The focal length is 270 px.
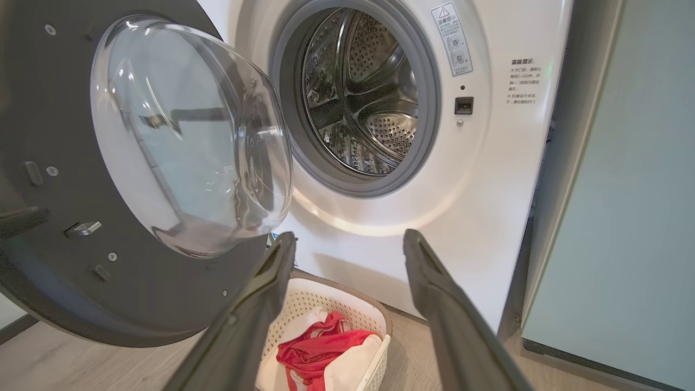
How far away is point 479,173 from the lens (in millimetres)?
361

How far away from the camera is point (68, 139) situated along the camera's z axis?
167 mm

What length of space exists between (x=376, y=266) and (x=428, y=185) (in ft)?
0.778

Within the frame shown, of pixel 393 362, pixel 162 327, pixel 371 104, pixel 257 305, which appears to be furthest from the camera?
pixel 371 104

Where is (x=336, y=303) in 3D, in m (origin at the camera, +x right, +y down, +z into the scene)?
(-0.020, 0.226, 0.562)

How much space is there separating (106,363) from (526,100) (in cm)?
102.7

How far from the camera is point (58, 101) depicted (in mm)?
162

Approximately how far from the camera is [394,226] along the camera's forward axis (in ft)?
1.690

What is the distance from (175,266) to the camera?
239 millimetres

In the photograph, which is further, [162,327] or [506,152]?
[506,152]

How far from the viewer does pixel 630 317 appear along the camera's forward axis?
35.2cm

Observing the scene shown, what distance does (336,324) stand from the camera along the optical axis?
20.76 inches

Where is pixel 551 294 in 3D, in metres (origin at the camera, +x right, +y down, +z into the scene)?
(0.315, 0.150, 0.399)

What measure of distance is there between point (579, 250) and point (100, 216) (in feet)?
1.692

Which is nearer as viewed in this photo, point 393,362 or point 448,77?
point 448,77

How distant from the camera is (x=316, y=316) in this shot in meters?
0.519

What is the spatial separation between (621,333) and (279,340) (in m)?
0.609

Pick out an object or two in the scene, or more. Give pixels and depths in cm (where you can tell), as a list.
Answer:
- bare steel drum (364, 92)
- basket (326, 304): 57.7 cm
- door (60, 228): 15.9 cm
